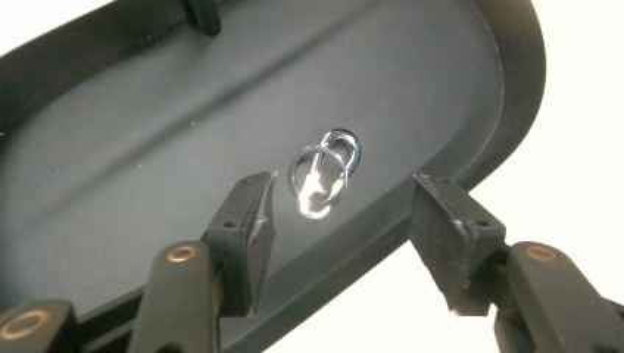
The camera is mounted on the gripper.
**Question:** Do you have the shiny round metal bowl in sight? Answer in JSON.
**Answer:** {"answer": false}

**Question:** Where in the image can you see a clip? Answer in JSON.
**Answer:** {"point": [324, 171]}

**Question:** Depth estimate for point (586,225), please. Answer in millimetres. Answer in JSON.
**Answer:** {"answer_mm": 186}

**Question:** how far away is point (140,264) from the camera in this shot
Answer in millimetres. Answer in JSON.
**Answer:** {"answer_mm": 147}

